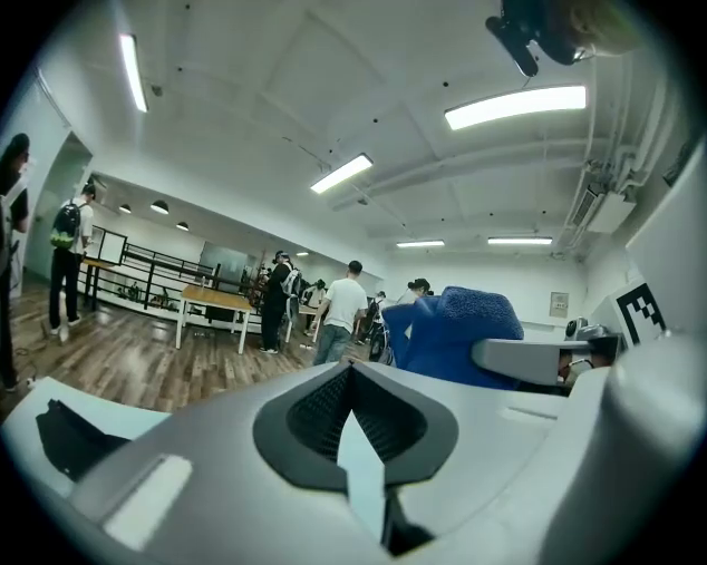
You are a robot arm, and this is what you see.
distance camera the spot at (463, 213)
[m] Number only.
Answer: 3.00
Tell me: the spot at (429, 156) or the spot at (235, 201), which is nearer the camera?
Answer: spot at (429, 156)
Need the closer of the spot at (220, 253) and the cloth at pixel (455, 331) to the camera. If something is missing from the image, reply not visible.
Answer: cloth at pixel (455, 331)
